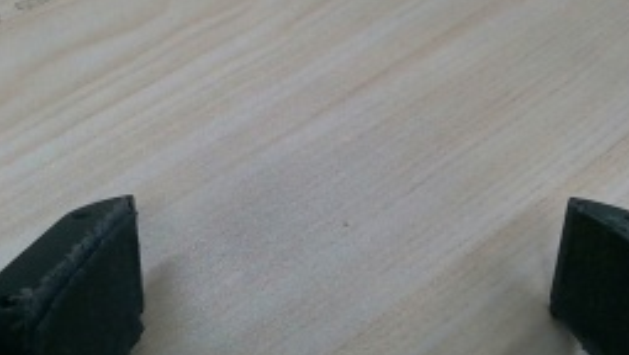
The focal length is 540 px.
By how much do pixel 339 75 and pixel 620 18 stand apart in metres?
0.08

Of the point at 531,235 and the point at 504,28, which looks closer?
the point at 531,235

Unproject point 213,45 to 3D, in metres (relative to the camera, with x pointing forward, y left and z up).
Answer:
(0.137, 0.026, 0.034)

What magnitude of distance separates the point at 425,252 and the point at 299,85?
0.167 ft

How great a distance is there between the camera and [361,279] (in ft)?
0.35

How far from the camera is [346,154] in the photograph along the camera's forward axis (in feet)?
0.40

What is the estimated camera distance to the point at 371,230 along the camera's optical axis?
0.11 metres

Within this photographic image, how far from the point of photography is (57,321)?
6.4 centimetres

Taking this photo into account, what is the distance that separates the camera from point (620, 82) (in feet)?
0.44

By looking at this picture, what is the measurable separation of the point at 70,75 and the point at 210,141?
0.134 ft

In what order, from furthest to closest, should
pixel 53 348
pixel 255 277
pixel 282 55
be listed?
1. pixel 282 55
2. pixel 255 277
3. pixel 53 348

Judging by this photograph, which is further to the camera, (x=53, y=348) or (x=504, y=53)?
(x=504, y=53)

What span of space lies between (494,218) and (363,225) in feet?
0.09

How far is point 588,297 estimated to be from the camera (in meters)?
0.08

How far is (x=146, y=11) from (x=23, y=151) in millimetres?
49

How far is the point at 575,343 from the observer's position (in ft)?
0.34

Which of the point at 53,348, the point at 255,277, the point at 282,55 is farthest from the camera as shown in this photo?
the point at 282,55

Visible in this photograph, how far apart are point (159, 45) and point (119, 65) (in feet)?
0.04

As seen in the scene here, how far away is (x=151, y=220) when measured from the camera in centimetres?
11.3

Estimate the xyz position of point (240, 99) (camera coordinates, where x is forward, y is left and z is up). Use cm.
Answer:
(12.9, 1.8, 1.9)

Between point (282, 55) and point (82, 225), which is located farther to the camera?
point (282, 55)

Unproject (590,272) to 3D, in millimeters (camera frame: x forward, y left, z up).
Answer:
(83, -43, -15)

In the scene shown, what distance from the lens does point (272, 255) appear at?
0.360 ft
